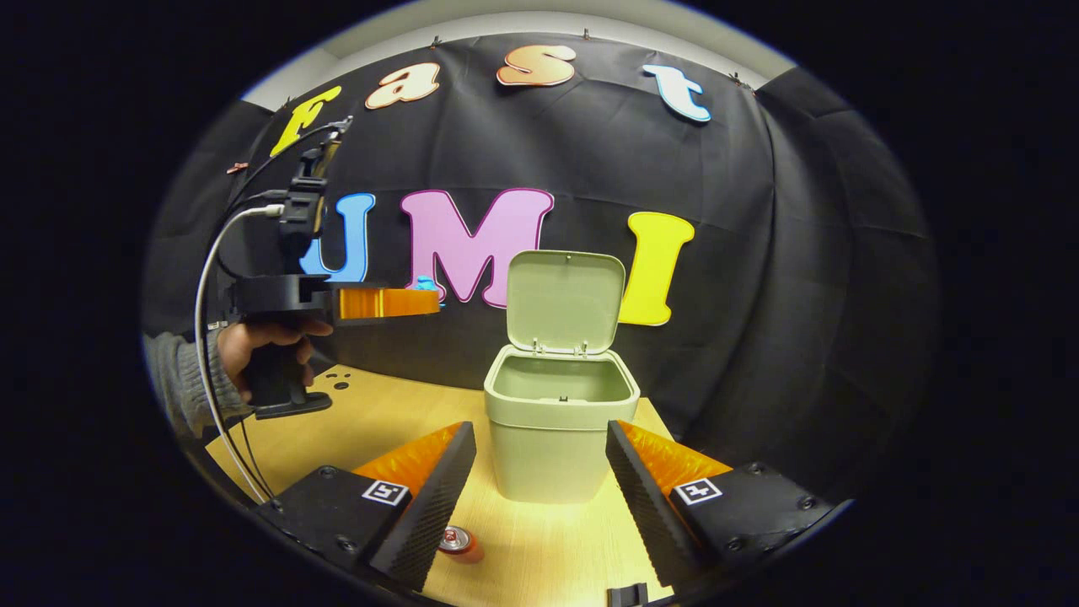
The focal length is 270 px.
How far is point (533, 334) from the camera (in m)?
0.476
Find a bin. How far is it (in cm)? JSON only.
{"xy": [556, 421], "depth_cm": 28.6}
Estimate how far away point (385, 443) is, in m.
0.473
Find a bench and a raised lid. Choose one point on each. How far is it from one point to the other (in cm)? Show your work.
Bench: pixel (396, 413), depth ≈ 59.4 cm
Raised lid: pixel (565, 299), depth ≈ 44.6 cm
Gap in the image plane ≈ 52.7 cm
Depth gap = 59.4 - 44.6 = 14.8 cm
Distance = sqrt(gap in the image plane^2 + depth gap^2) = sqrt(52.7^2 + 14.8^2) = 54.7 cm
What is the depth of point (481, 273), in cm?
58.3
